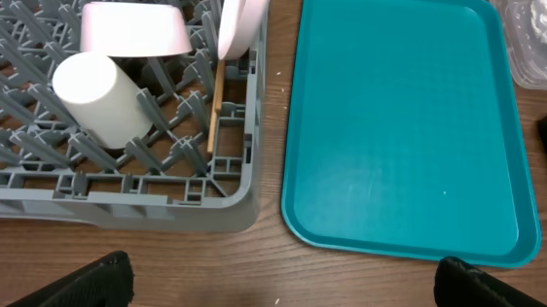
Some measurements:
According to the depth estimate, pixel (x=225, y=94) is 42.0cm from the camera.
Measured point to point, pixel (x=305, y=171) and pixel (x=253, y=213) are 8.8cm apart.
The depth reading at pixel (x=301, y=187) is 37.6cm.
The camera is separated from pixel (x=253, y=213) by 33.3cm.
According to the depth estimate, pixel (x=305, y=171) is 38.4cm from the camera.
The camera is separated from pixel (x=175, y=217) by 30.1cm.
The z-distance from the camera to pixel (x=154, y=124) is 36.7cm.
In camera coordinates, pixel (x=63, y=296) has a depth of 6.8cm.
